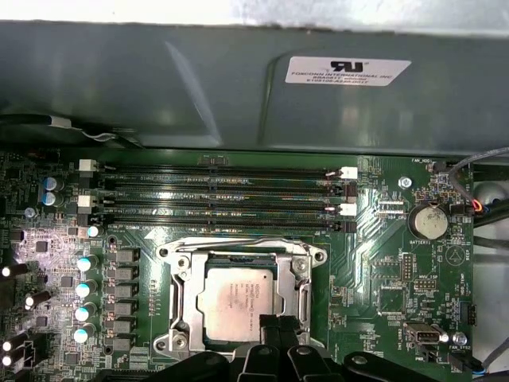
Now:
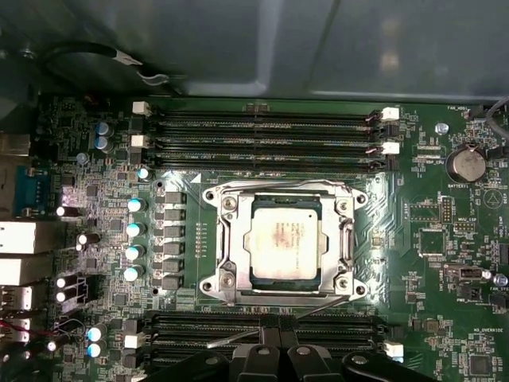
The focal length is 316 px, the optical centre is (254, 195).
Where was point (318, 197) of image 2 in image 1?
[274, 256]
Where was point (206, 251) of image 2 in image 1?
[160, 309]
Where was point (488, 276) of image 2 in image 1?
[446, 339]
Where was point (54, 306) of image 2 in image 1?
[2, 367]
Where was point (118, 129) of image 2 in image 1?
[68, 181]
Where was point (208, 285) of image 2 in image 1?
[162, 344]
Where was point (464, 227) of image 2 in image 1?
[424, 284]
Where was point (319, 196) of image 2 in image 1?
[275, 255]
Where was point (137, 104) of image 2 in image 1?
[84, 162]
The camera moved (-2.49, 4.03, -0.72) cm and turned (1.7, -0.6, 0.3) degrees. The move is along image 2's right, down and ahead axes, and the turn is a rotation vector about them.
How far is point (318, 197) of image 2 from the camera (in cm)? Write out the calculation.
In image 1: (274, 256)
Lens distortion: small
Without the rotation = (274, 256) rotated by (-1.7, 0.6, -0.3) degrees = (278, 266)
Shift in y = 266 - 197 = 69 px
Pixels from centre = 266 - 195 = 71 px
Depth = (focal length × move down - pixels from centre × move ahead) / shift = (316 × 4.03 - 71 × (-0.72)) / 69 = (1273.48 - (-51.12)) / 69 = 1324.6 / 69 = 19.2 cm
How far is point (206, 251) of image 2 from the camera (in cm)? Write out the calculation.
In image 1: (160, 309)
Lens distortion: small
Without the rotation = (160, 309) rotated by (-1.7, 0.6, -0.3) degrees = (163, 320)
Shift in y = 320 - 251 = 69 px
Pixels from centre = 320 - 195 = 125 px
Depth = (focal length × move down - pixels from centre × move ahead) / shift = (316 × 4.03 - 125 × (-0.72)) / 69 = (1273.48 - (-90)) / 69 = 1363.48 / 69 = 19.8 cm
